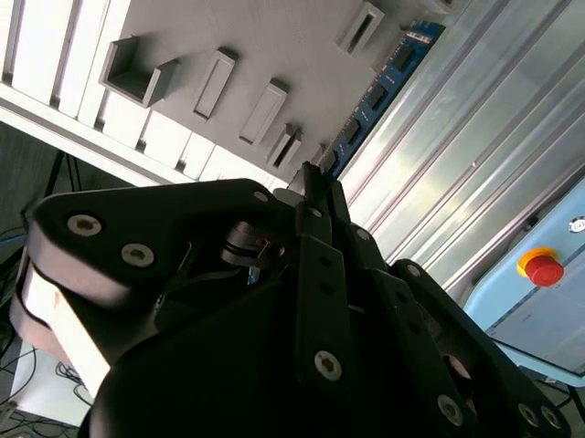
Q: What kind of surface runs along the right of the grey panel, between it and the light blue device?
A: It is a shiny, silver metal surface with long parallel grooves.
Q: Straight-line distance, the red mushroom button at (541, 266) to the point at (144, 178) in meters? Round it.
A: Straight line: 0.38 metres.
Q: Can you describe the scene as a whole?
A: A black gripper with visible bolts fills the lower part of the view, reaching toward a grey panel with several raised grey fittings. A blue circuit board with dark chips lies near the gripper's tip, on or beside the panel. Grooved metal runs along the right, next to a light blue device with a red button, and loose cables lie at the lower left.
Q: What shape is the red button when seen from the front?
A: Round
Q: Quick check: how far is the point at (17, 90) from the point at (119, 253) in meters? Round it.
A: They're about 0.34 metres apart.
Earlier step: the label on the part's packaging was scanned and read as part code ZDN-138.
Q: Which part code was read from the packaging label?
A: ZDN-138
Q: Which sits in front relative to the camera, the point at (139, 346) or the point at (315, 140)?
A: The closer one is the point at (139, 346).
